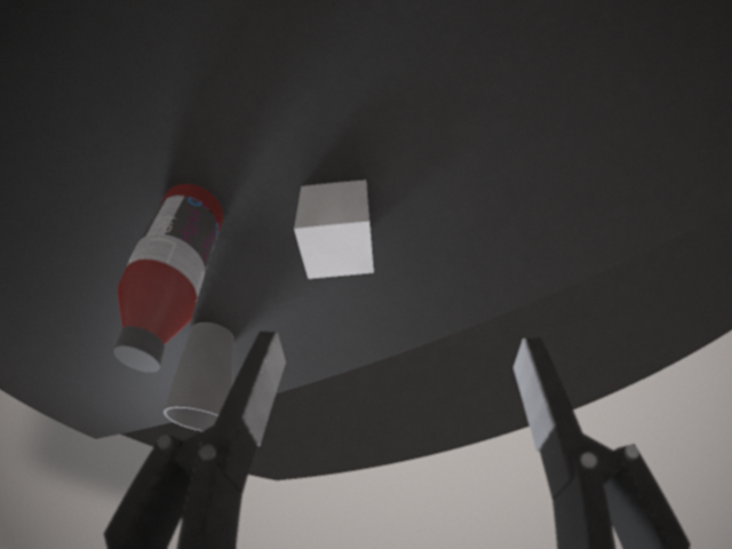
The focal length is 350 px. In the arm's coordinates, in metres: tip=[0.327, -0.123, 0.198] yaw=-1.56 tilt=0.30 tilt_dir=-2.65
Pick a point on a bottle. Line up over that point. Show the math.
Bottle: at (166, 275)
Spot straight below the gripper: (373, 147)
Offset right in the image: about -0.128 m
Offset up in the image: about -0.019 m
Image right, in the arm's axes = (cos(yaw), sin(yaw)) = (cos(-1.56), sin(-1.56)) = (0.011, -1.000)
Image up, in the arm's axes = (-sin(yaw), cos(yaw)) = (1.000, 0.011)
Move = offset right * image right + offset up * image up = -0.128 * (0.011, -1.000) + (-0.019) * (1.000, 0.011) = (-0.020, 0.128) m
Target = tip + move = (0.327, -0.123) + (-0.020, 0.128) = (0.307, 0.005) m
Length of the move = sqrt((-0.020)^2 + 0.128^2) = 0.130 m
Lined up before the move (within 0.02 m)? 0.130 >= 0.02, so no
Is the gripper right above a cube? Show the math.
Cube: at (334, 229)
Spot straight below the gripper: (373, 147)
Offset right in the image: about -0.028 m
Offset up in the image: about -0.030 m
Image right, in the arm's axes = (cos(yaw), sin(yaw)) = (cos(-1.56), sin(-1.56)) = (0.011, -1.000)
Image up, in the arm's axes = (-sin(yaw), cos(yaw)) = (1.000, 0.011)
Move = offset right * image right + offset up * image up = -0.028 * (0.011, -1.000) + (-0.030) * (1.000, 0.011) = (-0.030, 0.028) m
Target = tip + move = (0.327, -0.123) + (-0.030, 0.028) = (0.297, -0.095) m
Length of the move = sqrt((-0.030)^2 + 0.028^2) = 0.041 m
Lined up (within 0.02 m)? 0.041 >= 0.02, so no
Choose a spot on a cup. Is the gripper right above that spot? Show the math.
Cup: at (201, 378)
Spot straight below the gripper: (373, 147)
Offset right in the image: about -0.185 m
Offset up in the image: about -0.180 m
Image right, in the arm's axes = (cos(yaw), sin(yaw)) = (cos(-1.56), sin(-1.56)) = (0.011, -1.000)
Image up, in the arm's axes = (-sin(yaw), cos(yaw)) = (1.000, 0.011)
Move = offset right * image right + offset up * image up = -0.185 * (0.011, -1.000) + (-0.180) * (1.000, 0.011) = (-0.182, 0.183) m
Target = tip + move = (0.327, -0.123) + (-0.182, 0.183) = (0.145, 0.060) m
Length of the move = sqrt((-0.182)^2 + 0.183^2) = 0.258 m
Lined up (within 0.02 m)? 0.258 >= 0.02, so no
